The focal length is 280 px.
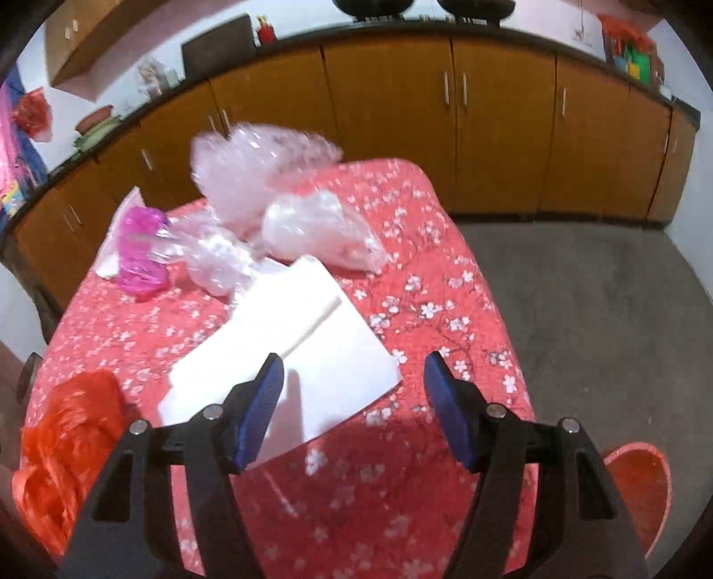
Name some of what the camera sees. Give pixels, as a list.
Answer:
- red plastic bin (642, 486)
- flat white paper sheet (285, 352)

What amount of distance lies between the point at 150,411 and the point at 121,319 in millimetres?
133

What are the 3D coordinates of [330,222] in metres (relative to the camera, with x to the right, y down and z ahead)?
(-0.014, -0.039, 0.153)

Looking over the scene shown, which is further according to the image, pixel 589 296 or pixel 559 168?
pixel 559 168

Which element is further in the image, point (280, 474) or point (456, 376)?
point (456, 376)

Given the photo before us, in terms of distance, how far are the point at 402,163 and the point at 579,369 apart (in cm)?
71.2

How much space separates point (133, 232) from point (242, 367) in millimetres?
199

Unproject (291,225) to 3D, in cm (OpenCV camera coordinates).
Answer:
(-4.1, -4.3, 17.3)

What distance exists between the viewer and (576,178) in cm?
75.6

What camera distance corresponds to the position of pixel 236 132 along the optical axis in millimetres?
150

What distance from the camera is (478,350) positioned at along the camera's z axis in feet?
0.45

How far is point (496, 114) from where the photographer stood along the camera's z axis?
659 millimetres

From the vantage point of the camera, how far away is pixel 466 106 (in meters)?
0.66

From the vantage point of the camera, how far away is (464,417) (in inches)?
2.93

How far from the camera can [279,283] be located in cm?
15.7

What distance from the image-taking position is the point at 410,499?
93mm

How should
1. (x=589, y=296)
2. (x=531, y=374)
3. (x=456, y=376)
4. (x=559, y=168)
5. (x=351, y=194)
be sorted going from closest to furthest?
(x=456, y=376)
(x=351, y=194)
(x=531, y=374)
(x=589, y=296)
(x=559, y=168)

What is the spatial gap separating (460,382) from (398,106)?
84.8 cm
